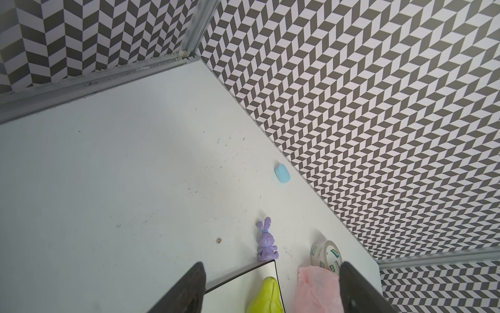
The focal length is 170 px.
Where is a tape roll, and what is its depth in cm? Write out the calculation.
Position in the image: (325, 253)
Opposite edges: (322, 267), (332, 241)
Size in pixels = √((332 - 322)² + (267 - 241)²) = 28 px
Actual size ≈ 8.6 cm
Distance = focal length × actual size / size in pixels = 170 × 8.6 / 28 = 52.2 cm
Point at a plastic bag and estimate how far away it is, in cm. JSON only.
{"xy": [308, 295], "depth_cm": 43.9}
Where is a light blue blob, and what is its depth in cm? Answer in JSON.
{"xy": [282, 173], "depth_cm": 55.0}
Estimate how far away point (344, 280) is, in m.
0.083
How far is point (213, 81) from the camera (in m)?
0.548
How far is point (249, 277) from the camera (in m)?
0.365
